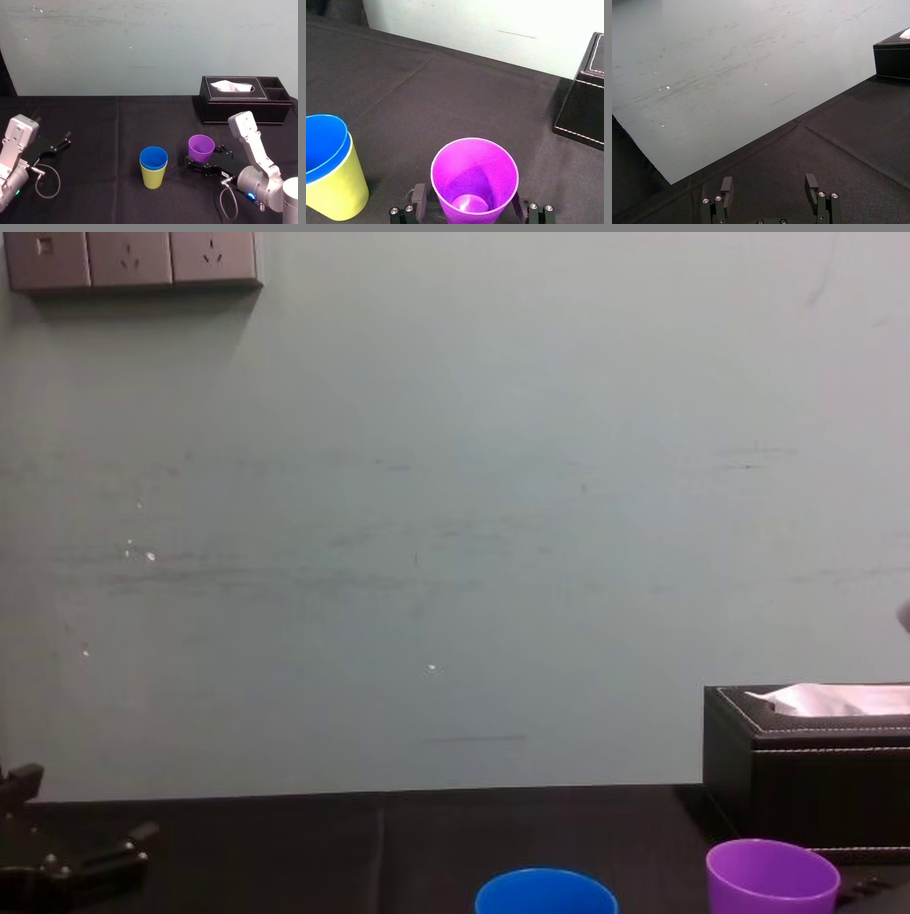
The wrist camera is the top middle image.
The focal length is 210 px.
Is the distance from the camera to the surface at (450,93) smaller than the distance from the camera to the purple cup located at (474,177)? nope
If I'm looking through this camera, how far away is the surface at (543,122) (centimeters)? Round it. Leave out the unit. 31
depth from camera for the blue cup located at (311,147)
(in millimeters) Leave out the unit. 195
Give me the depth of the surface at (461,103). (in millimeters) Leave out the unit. 345
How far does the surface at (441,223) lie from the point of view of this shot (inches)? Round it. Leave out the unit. 8
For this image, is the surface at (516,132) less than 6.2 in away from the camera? nope
